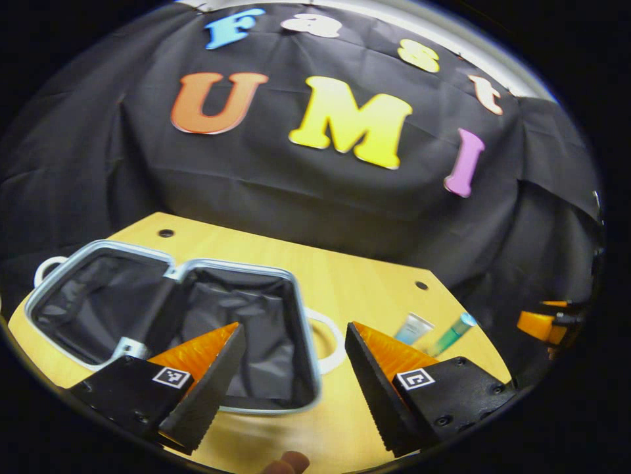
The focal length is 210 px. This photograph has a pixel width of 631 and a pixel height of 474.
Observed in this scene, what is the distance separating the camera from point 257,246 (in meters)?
0.593

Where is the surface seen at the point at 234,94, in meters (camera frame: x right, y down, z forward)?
(-0.241, -0.510, 0.477)

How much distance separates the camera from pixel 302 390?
0.655 feet

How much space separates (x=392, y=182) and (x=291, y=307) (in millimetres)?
523

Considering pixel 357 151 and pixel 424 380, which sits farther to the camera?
pixel 357 151

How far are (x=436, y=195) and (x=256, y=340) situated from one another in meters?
0.741

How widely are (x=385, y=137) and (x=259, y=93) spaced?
16.59 inches

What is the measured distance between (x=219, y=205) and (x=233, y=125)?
0.291m

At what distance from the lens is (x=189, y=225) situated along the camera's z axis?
588 mm

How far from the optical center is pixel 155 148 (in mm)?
494

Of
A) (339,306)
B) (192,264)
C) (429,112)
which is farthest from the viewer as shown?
(429,112)

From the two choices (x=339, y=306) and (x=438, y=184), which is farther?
(x=438, y=184)

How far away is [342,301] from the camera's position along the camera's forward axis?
1.515ft

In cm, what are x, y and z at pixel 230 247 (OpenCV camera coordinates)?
(-23.5, 3.2, 54.6)

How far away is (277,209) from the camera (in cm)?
63.0

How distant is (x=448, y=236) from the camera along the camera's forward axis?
28.99 inches

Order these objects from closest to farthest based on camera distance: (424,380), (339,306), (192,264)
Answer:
(424,380) → (192,264) → (339,306)

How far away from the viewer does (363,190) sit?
2.028ft

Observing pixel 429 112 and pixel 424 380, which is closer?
pixel 424 380

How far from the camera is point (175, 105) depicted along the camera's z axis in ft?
1.481

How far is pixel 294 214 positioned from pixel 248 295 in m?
0.350

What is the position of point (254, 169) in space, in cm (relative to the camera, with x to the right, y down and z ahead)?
(-17.8, -22.7, 57.2)

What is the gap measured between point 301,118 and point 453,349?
31.28 inches
